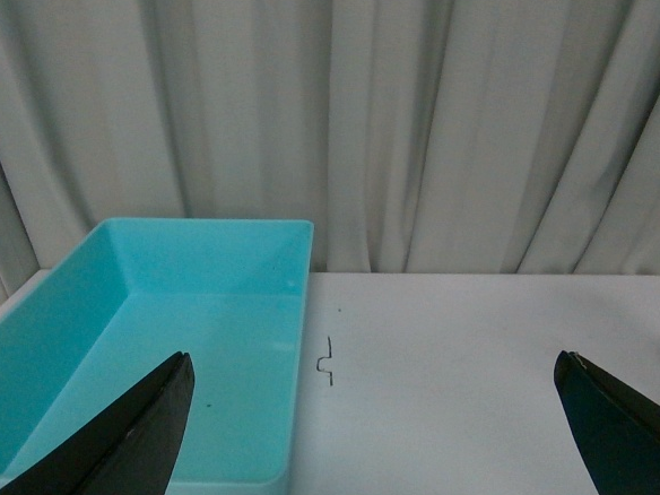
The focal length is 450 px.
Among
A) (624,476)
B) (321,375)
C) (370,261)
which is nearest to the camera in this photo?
(624,476)

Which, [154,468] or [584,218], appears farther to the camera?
[584,218]

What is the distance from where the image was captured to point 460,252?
59.1 cm

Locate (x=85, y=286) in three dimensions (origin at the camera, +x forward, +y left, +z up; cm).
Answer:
(47.5, 26.1, -4.2)

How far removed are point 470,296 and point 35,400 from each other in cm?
47.8

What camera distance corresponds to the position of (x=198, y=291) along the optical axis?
555 millimetres

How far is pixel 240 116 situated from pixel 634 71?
0.409 metres

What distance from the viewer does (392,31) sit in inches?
17.63

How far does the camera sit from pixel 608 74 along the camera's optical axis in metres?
0.460

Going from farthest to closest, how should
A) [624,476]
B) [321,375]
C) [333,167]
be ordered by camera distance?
[333,167] → [321,375] → [624,476]

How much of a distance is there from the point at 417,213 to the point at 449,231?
4.9cm

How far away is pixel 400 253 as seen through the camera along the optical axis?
59.9cm

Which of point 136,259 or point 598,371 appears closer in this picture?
point 598,371

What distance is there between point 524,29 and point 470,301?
303mm

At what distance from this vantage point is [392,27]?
446 millimetres

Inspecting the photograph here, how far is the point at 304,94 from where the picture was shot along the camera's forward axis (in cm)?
48.5

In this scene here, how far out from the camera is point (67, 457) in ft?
0.219

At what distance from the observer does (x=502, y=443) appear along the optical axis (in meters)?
0.384

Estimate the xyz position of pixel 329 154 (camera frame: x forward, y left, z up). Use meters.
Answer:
(0.508, 0.001, 0.104)

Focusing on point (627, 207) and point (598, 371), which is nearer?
point (598, 371)

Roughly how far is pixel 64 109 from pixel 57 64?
0.151 ft

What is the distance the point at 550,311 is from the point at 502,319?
0.067 meters

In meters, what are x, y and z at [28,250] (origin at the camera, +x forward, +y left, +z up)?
(0.579, 0.391, -0.004)
